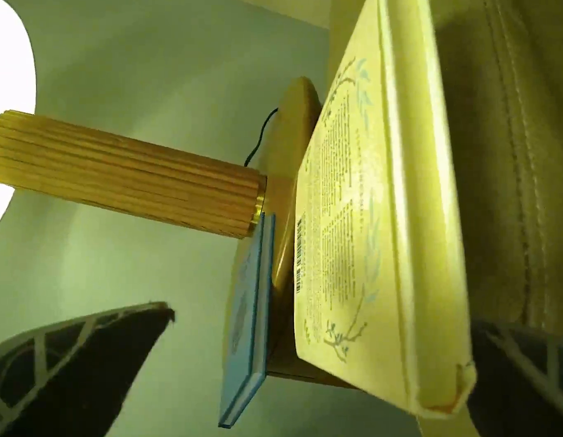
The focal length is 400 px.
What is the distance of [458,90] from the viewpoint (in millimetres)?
154

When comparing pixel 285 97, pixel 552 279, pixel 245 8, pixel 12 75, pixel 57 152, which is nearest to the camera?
pixel 552 279

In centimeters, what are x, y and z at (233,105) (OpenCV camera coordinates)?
(-13.9, -32.2, 113.2)

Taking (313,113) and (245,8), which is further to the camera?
(245,8)

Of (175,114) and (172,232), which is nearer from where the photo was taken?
(172,232)

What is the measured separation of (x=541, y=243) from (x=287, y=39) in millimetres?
1286

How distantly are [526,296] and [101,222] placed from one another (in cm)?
96.3

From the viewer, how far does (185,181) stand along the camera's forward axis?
0.605 meters

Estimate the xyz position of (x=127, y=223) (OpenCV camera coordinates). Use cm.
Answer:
(-37.1, 1.3, 95.7)

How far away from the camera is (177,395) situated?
0.882m

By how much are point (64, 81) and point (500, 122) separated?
3.781 ft

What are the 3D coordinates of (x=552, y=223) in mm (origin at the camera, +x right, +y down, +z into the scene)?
(89, 2, 123)

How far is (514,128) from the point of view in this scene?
0.134 metres

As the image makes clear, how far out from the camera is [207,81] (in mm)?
1134

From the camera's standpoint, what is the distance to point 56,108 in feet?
3.262

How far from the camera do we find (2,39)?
66.2cm

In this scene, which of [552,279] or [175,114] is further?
[175,114]

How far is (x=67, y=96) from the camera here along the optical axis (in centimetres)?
101.2

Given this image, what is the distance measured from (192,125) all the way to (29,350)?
1.058 meters

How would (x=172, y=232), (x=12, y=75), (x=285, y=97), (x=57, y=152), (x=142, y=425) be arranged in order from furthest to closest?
(x=172, y=232) > (x=142, y=425) > (x=12, y=75) > (x=285, y=97) > (x=57, y=152)

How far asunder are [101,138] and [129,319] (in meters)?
0.571

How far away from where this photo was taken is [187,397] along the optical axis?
885 millimetres

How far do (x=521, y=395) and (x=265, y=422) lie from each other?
3.124 feet
